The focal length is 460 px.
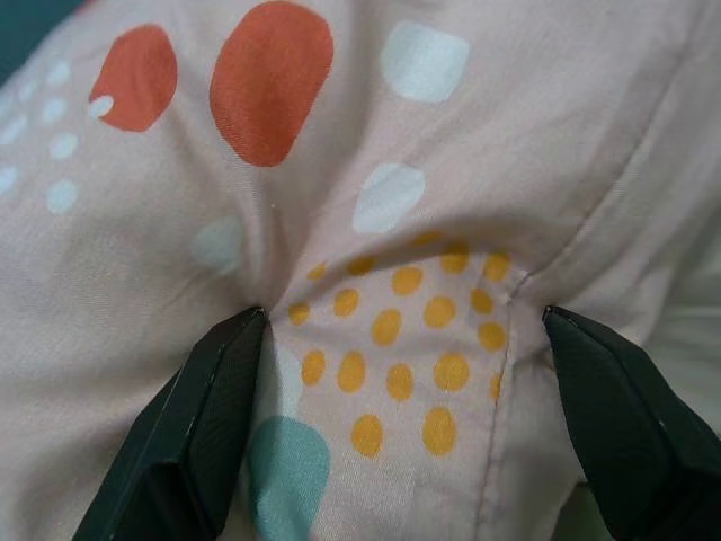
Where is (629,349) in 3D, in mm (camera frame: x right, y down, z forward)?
(51, 16, 87)

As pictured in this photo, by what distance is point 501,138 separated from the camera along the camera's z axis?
94 mm

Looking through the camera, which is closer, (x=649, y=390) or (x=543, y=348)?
(x=649, y=390)

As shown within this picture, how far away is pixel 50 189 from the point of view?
0.089 m

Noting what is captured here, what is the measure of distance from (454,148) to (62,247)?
0.080 metres

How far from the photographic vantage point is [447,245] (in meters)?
0.099

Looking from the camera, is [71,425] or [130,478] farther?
[71,425]

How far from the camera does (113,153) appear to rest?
0.295 feet

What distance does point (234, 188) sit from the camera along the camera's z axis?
0.094 metres

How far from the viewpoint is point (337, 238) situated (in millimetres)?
102

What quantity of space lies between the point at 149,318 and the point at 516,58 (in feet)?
0.307

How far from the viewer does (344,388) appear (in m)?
0.096

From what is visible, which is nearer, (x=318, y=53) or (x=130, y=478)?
(x=130, y=478)

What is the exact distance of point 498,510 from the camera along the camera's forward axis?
8.8 centimetres

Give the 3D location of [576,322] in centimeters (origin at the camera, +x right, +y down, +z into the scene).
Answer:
(4.6, 1.3, 9.8)

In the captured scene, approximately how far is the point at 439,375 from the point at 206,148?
66 millimetres

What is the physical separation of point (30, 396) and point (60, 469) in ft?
0.048

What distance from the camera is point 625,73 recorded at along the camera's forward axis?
3.62 inches

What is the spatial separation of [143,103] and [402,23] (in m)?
0.057

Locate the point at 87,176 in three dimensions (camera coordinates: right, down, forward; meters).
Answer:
(-0.053, -0.017, 0.089)

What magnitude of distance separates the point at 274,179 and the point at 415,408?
0.182ft
